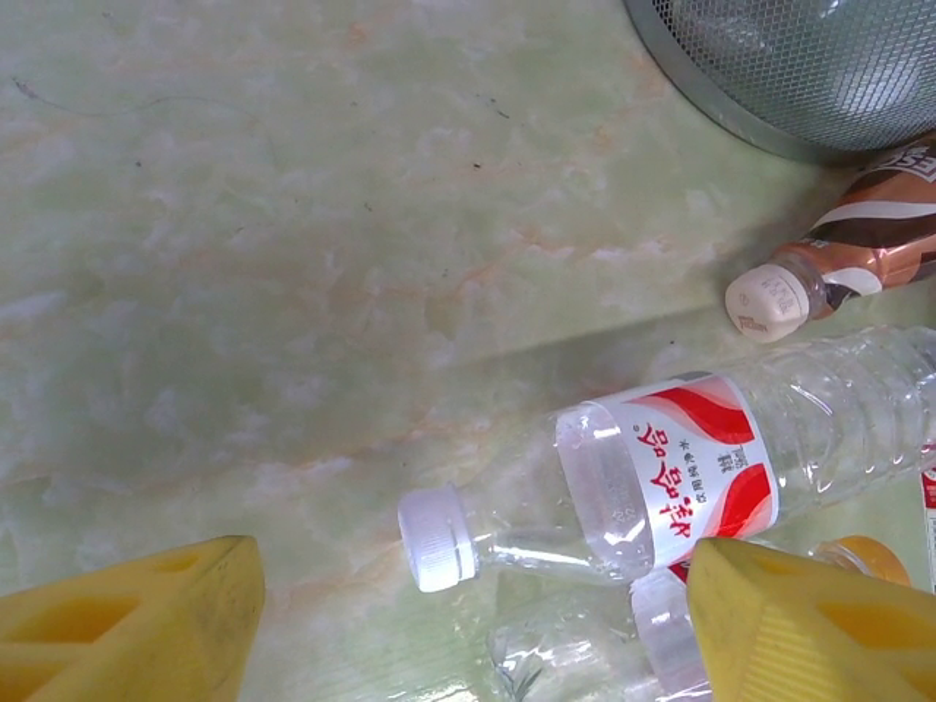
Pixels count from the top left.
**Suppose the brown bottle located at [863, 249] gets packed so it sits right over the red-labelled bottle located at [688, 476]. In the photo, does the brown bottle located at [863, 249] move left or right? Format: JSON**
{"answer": "left"}

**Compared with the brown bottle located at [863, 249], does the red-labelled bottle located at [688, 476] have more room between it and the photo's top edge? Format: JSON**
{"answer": "yes"}

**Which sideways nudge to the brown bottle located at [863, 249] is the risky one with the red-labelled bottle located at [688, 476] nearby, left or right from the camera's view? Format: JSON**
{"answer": "left"}

